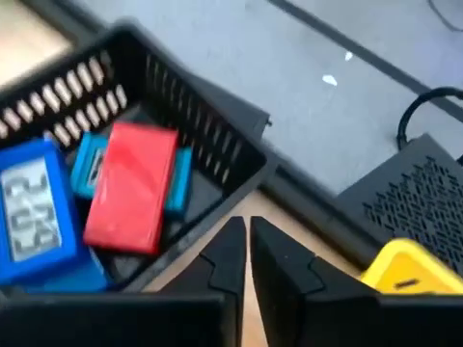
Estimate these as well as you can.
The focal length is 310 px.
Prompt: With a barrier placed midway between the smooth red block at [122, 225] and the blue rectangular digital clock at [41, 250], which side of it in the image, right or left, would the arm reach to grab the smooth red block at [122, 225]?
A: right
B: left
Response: A

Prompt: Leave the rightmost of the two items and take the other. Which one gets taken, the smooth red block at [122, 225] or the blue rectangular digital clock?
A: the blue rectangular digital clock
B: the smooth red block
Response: A

